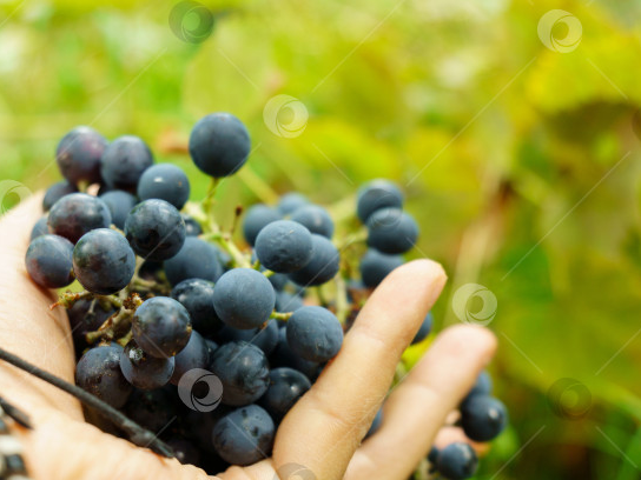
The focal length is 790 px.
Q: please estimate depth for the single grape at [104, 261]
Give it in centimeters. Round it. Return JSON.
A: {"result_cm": 16}
